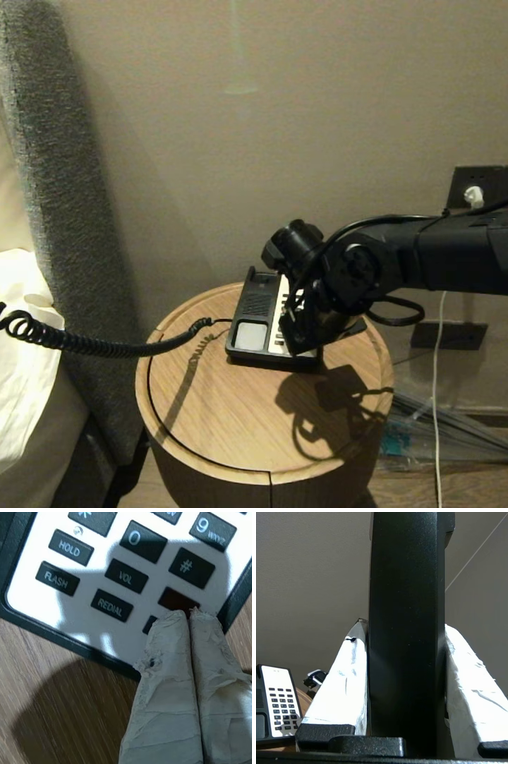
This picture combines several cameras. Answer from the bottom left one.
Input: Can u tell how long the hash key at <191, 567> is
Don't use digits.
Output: fourteen millimetres
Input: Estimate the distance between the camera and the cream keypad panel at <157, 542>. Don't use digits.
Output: one hundred seventeen millimetres
